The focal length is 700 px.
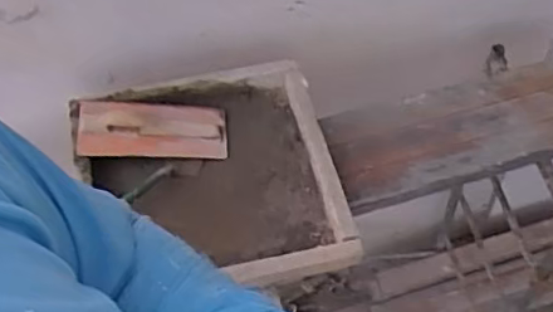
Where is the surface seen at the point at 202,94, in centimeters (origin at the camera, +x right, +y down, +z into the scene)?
(-19.7, -16.3, 187.5)

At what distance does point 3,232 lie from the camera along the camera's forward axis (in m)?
0.270

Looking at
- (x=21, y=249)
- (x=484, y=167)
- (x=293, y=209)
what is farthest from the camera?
(x=484, y=167)

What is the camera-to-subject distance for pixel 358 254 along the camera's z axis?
1.586 m

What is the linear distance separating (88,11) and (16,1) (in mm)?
176

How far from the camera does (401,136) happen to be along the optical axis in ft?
6.089

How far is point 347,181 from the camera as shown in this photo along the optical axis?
1.834m

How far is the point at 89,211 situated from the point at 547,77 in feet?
6.207

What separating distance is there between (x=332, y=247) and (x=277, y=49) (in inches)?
26.42

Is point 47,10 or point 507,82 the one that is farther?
point 507,82

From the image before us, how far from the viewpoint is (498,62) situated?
223.6 centimetres

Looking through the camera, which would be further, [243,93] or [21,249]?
[243,93]

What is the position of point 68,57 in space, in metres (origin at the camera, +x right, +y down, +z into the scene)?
(-0.559, -0.265, 1.879)

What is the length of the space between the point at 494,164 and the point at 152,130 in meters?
0.920

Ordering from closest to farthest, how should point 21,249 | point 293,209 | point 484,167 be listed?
point 21,249, point 293,209, point 484,167

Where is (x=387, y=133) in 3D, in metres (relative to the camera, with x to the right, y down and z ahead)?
(0.298, -0.059, 1.871)

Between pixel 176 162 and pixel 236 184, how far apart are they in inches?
6.38

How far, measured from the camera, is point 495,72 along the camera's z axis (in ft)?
7.240

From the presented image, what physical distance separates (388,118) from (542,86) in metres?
0.485

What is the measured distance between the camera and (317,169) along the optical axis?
1.755m

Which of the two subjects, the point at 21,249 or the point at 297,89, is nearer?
the point at 21,249

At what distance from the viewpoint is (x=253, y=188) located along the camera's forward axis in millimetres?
1742

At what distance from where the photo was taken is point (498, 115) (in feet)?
6.682
